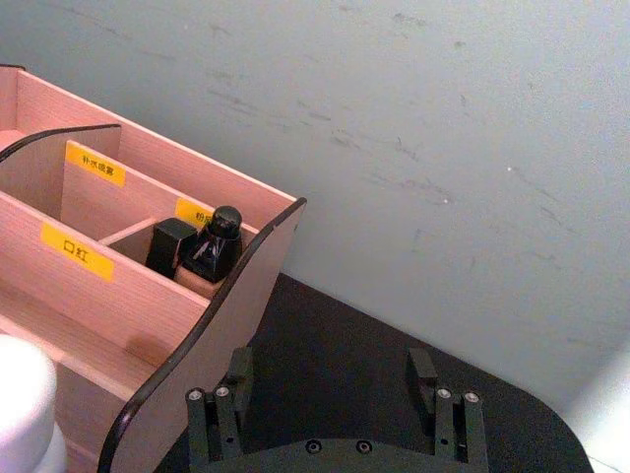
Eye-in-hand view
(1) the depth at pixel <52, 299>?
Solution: ~23.7 cm
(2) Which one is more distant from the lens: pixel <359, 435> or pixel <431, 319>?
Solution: Pixel <431, 319>
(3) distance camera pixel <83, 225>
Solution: ~29.0 cm
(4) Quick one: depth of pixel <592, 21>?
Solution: ~30.3 cm
